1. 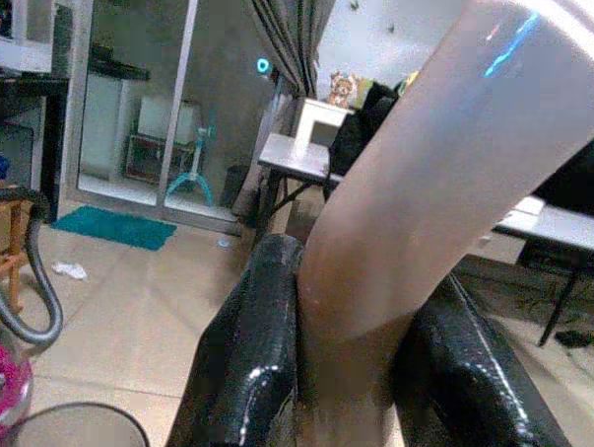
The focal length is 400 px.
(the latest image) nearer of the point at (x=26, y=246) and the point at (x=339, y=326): the point at (x=339, y=326)
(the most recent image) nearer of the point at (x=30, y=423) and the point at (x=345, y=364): the point at (x=345, y=364)
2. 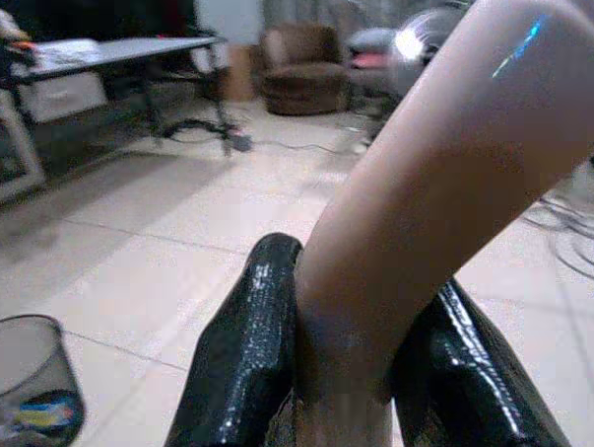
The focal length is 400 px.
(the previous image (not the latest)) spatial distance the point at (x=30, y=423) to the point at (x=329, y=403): 78.3 centimeters
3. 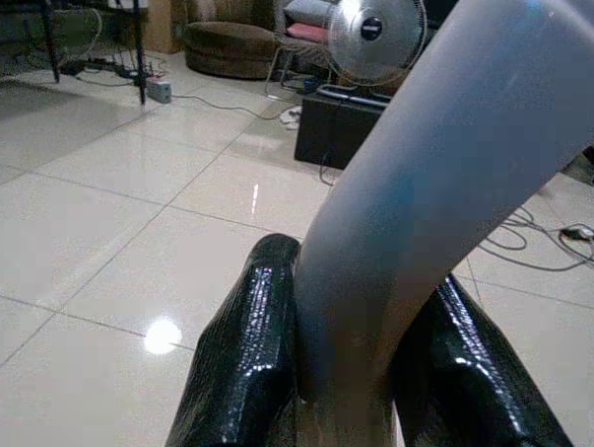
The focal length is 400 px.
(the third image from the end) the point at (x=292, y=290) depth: 7.1 centimeters
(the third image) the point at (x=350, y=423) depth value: 7.7 centimeters
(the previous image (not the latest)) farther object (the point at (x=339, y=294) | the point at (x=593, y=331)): the point at (x=593, y=331)
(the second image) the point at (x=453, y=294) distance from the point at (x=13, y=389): 95.7 centimeters
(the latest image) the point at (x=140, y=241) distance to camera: 110.1 centimeters
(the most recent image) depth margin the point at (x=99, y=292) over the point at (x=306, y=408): 84.9 centimeters
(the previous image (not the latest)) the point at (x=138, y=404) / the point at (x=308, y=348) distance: 99.9 centimeters
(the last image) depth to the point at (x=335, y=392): 7.2 centimeters
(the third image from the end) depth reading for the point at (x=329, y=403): 7.3 centimeters
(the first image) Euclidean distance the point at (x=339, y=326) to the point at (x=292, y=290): 1.2 centimeters
